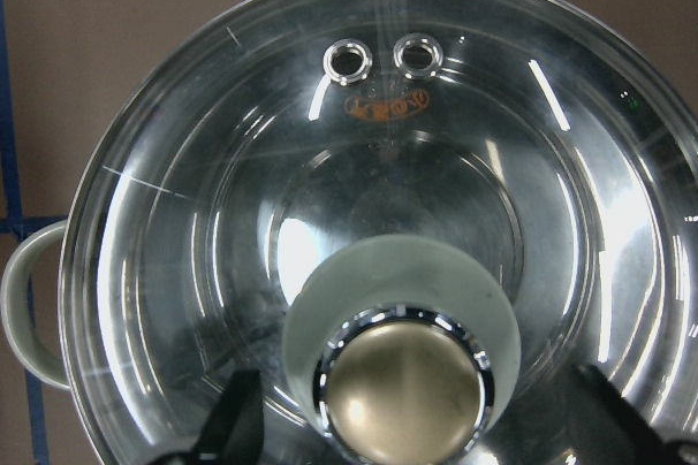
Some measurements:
Prompt: Teleop question: on the wrist feed, do I drive up or down to aim at the lid?
Response: up

Prompt: Please estimate how far the lid lies ahead of the gripper tips along its pointing axis. Answer in cm. Leave out the unit.
Response: 9.4

Prompt: In which direction and by how much should the end effector translate sideways to align with the lid, in cm? Leave out the unit. Use signs: + is left.
Response: -2.4

